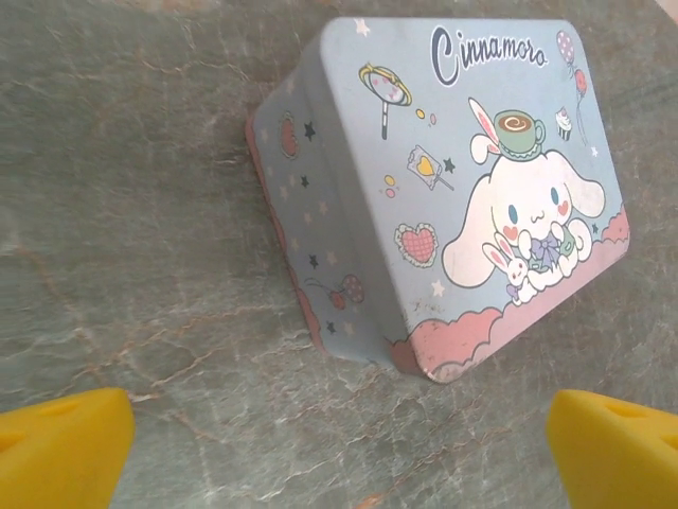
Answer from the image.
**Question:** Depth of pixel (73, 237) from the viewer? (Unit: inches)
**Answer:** 6.0 inches

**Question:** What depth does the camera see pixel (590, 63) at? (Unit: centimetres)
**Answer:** 39.1 centimetres

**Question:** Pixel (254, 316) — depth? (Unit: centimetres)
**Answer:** 18.6 centimetres

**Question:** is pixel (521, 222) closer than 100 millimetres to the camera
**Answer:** No

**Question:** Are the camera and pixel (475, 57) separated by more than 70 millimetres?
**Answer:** Yes

